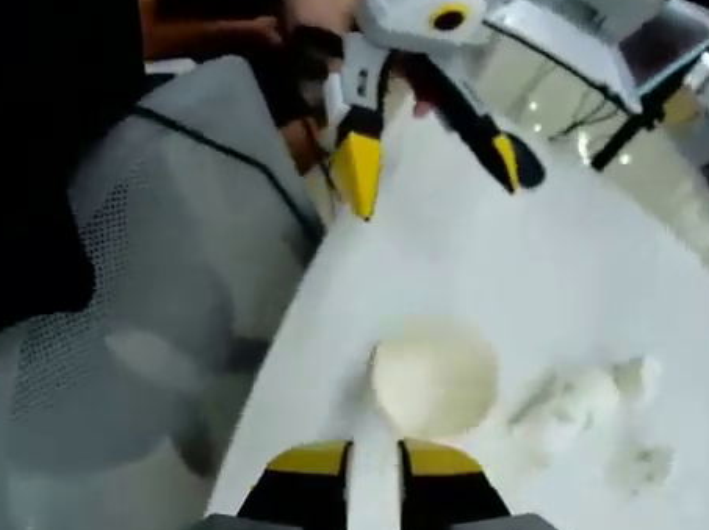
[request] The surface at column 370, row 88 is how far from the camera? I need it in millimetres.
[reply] 187 millimetres from the camera.
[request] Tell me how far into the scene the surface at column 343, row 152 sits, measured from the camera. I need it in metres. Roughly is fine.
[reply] It's roughly 0.18 metres from the lens.
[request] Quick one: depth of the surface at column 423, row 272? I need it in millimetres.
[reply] Depth: 300 millimetres.
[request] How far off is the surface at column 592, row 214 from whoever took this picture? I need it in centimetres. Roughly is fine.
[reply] The depth is 39 centimetres.
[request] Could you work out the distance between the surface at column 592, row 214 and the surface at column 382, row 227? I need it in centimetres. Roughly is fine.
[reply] Around 33 centimetres.
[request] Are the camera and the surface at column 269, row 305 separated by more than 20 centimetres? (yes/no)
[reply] yes
